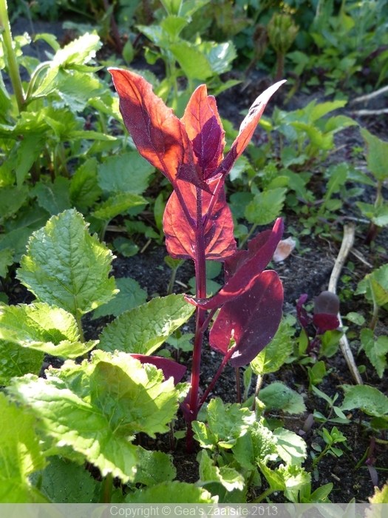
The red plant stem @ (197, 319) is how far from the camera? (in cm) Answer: 42.6
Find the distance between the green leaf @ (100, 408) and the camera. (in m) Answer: 0.376
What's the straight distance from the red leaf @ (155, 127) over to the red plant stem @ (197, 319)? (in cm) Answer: 12.4
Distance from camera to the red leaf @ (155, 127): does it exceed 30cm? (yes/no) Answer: Yes.
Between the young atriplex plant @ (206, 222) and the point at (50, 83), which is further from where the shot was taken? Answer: point at (50, 83)
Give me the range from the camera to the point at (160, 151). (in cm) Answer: 37.2
